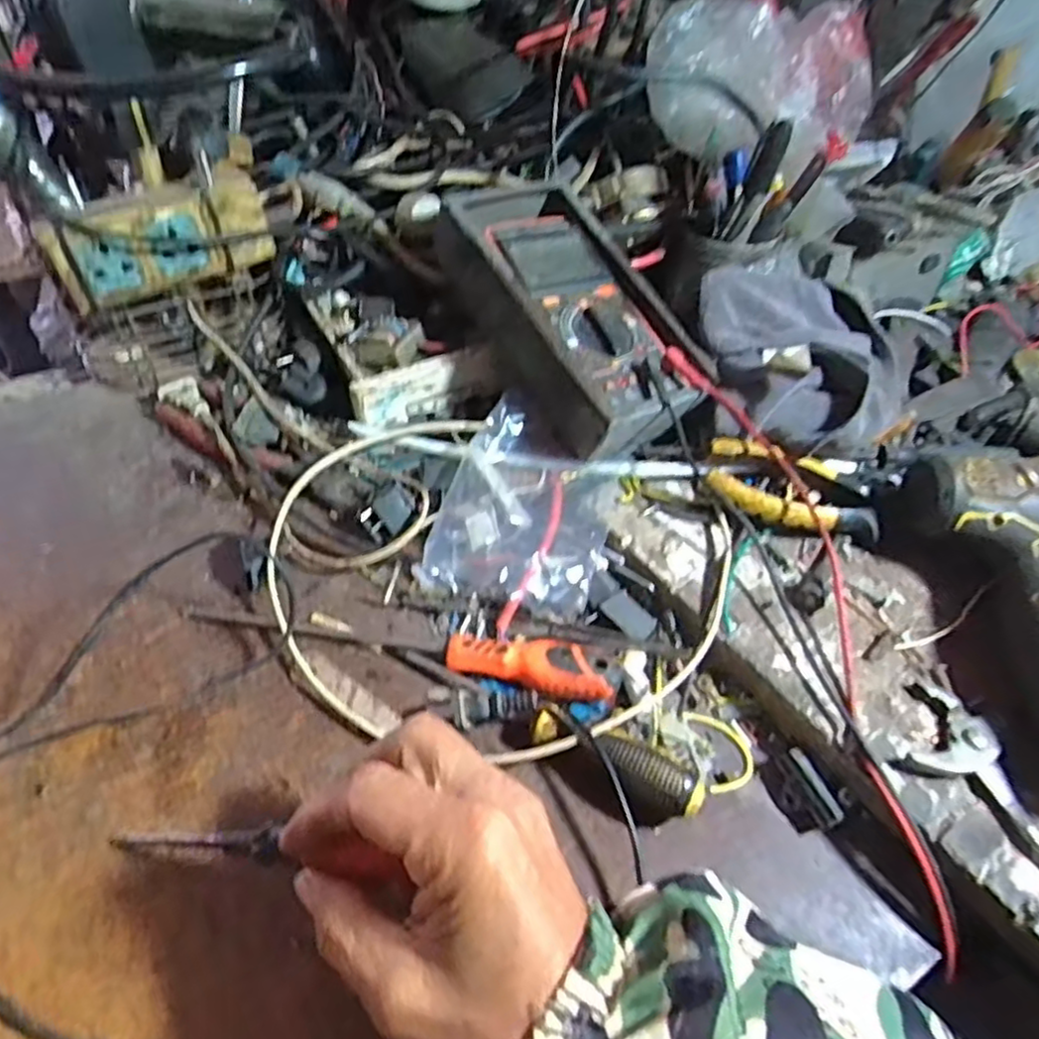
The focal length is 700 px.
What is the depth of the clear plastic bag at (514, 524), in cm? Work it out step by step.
Opposite edges: (522, 407), (445, 594)
True size across the line of sight ~ 13.0 cm
Size in the image = sqrt((522 - 445)**2 + (594 - 407)**2) = 202 px
Depth = focal length * true size / size in the image = 700 * 13.0 / 202 = 45.0 cm
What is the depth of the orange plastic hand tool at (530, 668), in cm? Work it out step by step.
Opposite edges: (444, 662), (606, 678)
True size across the line of sight ~ 8.8 cm
Size in the image = sqrt((606 - 444)**2 + (678 - 662)**2) = 163 px
Depth = focal length * true size / size in the image = 700 * 8.8 / 163 = 37.8 cm
